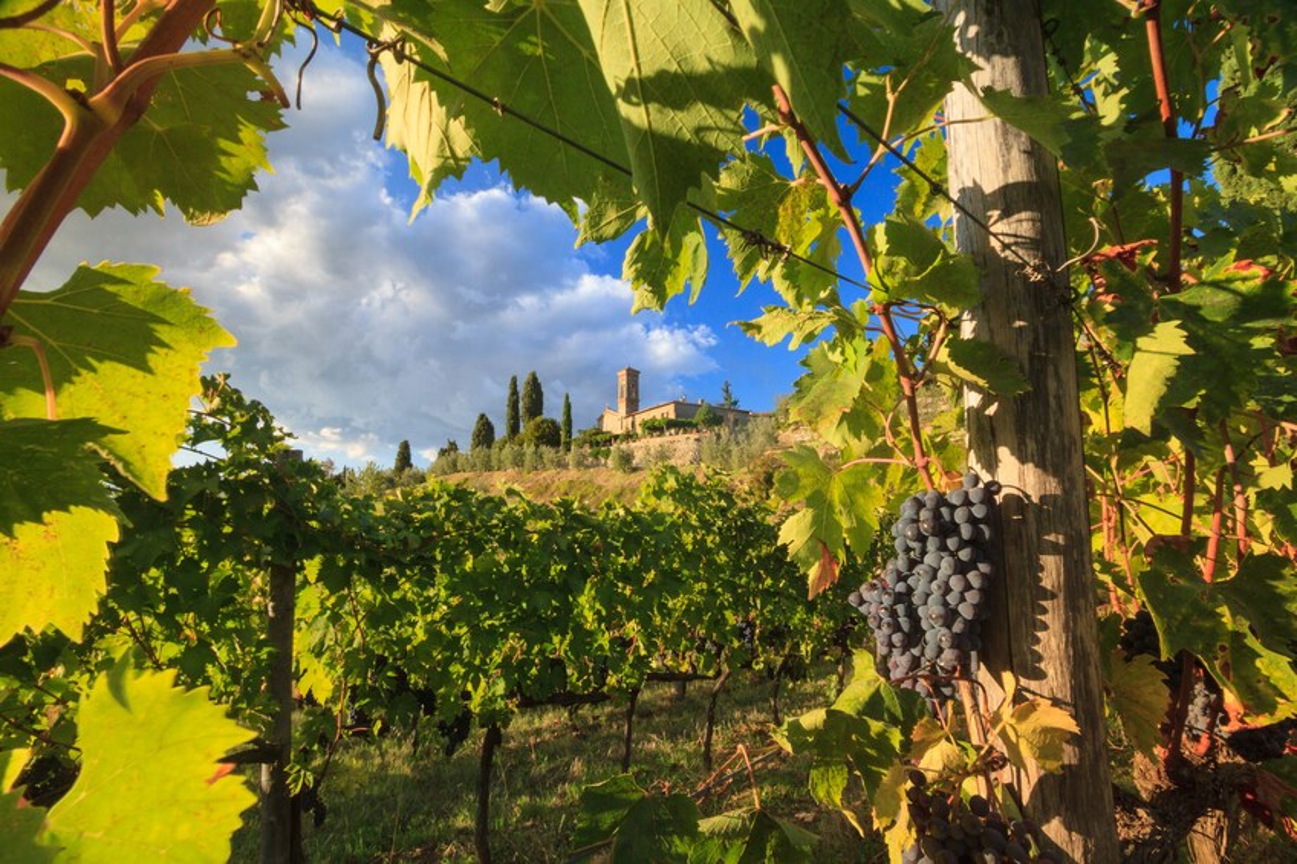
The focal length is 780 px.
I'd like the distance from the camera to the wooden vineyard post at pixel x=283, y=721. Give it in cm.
193.7
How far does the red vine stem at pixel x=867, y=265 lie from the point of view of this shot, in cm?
77.5
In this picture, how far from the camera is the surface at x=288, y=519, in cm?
189.7
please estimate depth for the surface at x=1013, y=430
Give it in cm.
76.0
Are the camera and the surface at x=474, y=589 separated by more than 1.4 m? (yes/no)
yes
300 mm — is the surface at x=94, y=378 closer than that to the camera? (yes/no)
no
